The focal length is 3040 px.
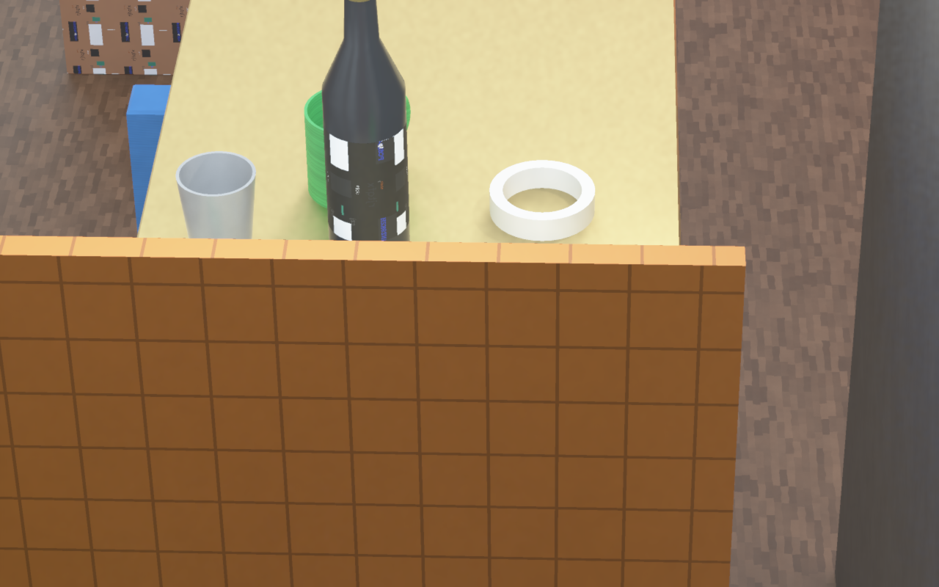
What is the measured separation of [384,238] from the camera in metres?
2.804

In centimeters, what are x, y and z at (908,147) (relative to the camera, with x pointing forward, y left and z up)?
(305.5, -44.1, 14.7)

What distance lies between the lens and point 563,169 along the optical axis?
9.592 feet

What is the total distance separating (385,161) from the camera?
275.4 centimetres

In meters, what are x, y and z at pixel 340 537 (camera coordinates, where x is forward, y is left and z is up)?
(1.967, 0.084, -0.158)

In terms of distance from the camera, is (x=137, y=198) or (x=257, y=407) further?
(x=137, y=198)

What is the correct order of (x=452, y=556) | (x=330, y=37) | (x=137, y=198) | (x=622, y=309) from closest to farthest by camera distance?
1. (x=622, y=309)
2. (x=452, y=556)
3. (x=330, y=37)
4. (x=137, y=198)

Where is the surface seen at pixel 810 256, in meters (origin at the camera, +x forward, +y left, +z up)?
(4.451, -0.500, 0.054)

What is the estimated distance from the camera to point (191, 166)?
9.169 feet

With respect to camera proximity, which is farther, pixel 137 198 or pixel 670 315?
pixel 137 198

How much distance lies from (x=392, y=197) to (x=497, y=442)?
2.920ft

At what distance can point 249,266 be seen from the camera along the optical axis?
6.040 feet

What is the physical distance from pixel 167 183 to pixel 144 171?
115.1 cm

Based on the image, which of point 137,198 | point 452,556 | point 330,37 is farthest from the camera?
point 137,198

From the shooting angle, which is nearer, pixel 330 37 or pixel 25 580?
pixel 25 580

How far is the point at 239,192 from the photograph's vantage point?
9.027ft

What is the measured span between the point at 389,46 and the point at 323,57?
71 millimetres

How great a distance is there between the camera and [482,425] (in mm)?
1907

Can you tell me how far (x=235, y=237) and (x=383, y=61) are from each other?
21.9 centimetres

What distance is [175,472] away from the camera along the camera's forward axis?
1.941 meters

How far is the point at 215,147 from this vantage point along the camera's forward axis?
3005 mm

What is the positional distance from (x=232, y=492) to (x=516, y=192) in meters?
1.030

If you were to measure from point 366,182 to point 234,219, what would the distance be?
125 mm
